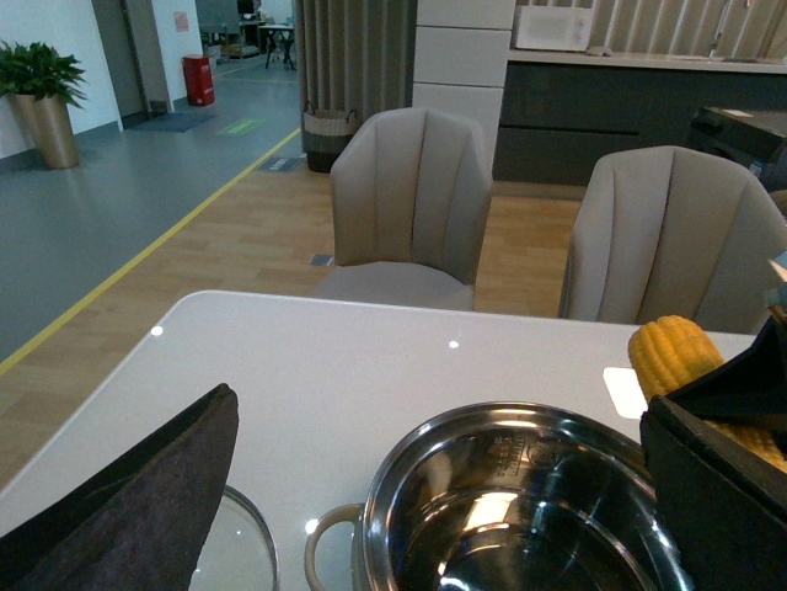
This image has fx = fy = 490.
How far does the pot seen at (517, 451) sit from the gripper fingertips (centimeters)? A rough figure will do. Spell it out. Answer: thirty-three centimetres
